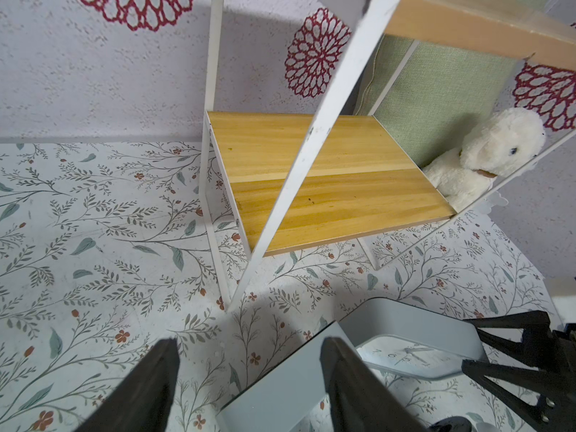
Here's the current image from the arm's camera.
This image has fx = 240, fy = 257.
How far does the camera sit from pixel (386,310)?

About 10.7in

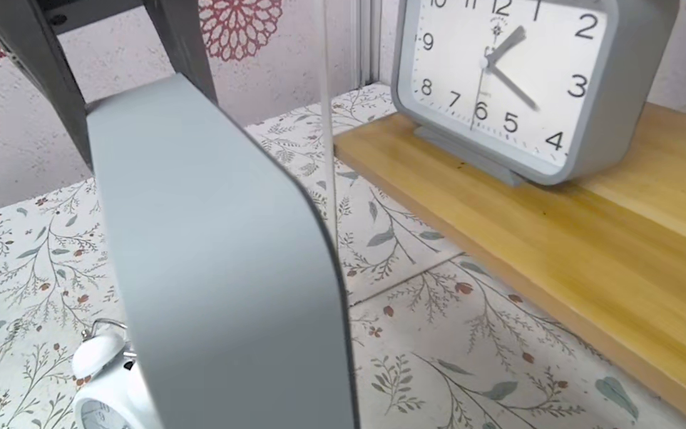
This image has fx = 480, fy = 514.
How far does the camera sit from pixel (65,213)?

About 23.3in

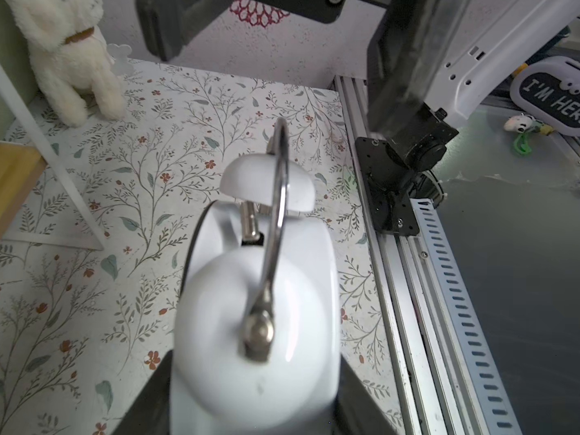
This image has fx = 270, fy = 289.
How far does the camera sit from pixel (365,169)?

About 19.6in

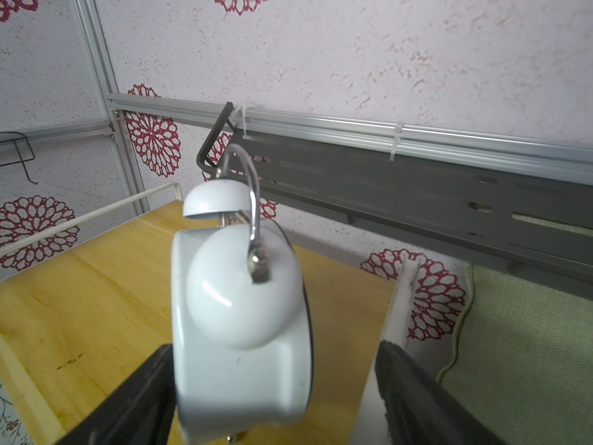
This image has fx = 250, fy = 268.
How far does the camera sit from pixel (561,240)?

About 9.3in

